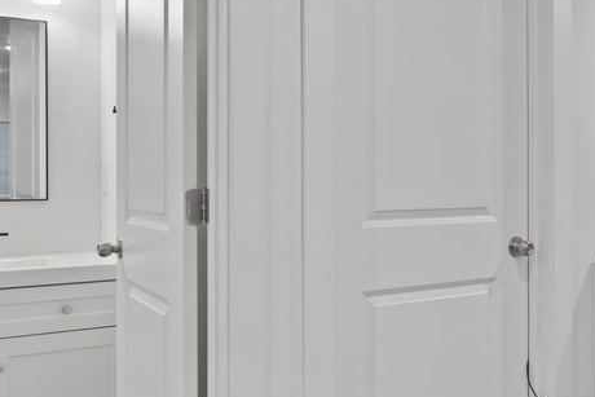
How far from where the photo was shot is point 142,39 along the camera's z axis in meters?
2.26

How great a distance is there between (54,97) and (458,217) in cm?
194

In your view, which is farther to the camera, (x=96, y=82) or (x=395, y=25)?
(x=96, y=82)

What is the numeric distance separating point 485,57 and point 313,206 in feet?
2.54

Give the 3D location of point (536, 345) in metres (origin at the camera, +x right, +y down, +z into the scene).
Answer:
(0.76, 0.47, 2.36)

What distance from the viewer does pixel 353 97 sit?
2.05 metres

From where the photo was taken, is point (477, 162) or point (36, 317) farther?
point (36, 317)

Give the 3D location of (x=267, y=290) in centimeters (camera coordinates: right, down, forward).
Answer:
(-7, 22, 189)

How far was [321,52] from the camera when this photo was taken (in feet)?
6.36

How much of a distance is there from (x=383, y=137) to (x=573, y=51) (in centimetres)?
76

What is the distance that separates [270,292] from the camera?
1896 mm

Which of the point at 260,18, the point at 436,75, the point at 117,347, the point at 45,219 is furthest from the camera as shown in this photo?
the point at 45,219

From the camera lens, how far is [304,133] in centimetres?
193

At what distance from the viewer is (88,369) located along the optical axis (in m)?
2.94

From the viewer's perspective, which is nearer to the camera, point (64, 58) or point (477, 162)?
point (477, 162)

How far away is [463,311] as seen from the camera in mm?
2255

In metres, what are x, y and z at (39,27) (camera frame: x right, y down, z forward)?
(-1.04, -0.71, 3.38)

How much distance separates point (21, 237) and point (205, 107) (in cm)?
174

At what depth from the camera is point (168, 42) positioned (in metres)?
2.01

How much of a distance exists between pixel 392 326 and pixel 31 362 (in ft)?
4.51

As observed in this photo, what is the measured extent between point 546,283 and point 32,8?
7.80 ft

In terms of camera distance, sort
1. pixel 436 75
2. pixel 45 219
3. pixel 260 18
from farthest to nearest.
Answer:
pixel 45 219, pixel 436 75, pixel 260 18

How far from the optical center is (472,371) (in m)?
2.28
